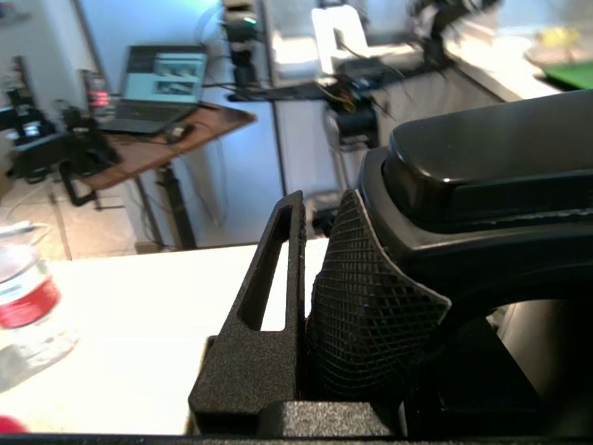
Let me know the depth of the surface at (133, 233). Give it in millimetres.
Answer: 2180 millimetres
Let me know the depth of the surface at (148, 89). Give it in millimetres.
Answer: 1367 millimetres
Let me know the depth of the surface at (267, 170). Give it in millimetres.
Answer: 1819 millimetres
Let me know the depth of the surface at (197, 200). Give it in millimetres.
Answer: 1849 millimetres
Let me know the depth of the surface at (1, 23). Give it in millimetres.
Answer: 2917 millimetres
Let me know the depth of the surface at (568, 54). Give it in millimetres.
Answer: 1163 millimetres
